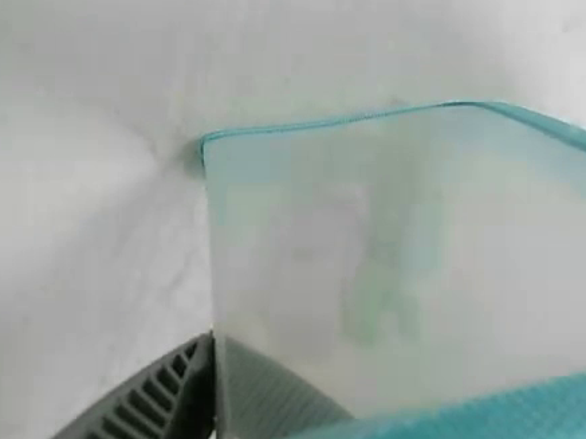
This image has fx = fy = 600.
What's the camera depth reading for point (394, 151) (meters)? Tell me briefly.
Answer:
0.266 meters, roughly.
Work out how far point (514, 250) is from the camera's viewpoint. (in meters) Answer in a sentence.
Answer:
I'd say 0.252 meters.
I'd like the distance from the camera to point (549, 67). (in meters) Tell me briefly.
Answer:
Roughly 0.296 meters from the viewpoint.
